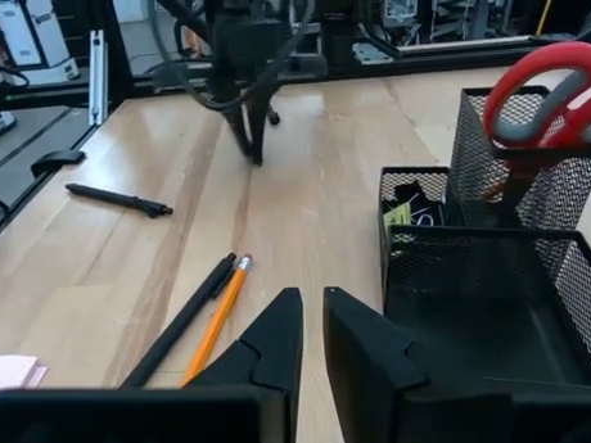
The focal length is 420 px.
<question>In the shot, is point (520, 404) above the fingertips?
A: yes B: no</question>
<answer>B</answer>
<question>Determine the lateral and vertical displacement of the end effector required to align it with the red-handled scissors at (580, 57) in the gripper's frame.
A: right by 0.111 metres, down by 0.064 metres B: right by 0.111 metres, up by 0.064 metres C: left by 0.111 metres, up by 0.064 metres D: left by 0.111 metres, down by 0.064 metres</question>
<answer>B</answer>
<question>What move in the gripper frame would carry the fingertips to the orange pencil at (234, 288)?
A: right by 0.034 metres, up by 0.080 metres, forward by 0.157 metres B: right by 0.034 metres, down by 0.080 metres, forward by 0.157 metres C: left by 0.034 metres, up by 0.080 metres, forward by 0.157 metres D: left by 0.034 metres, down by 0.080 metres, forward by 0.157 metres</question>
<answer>D</answer>
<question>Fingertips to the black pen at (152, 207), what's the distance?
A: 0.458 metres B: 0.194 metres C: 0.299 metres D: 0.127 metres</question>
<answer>C</answer>
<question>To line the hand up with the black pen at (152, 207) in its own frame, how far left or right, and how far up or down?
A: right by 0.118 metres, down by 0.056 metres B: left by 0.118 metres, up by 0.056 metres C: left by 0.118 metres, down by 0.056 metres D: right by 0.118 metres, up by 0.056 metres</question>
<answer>C</answer>
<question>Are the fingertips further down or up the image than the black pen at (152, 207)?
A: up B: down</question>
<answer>B</answer>
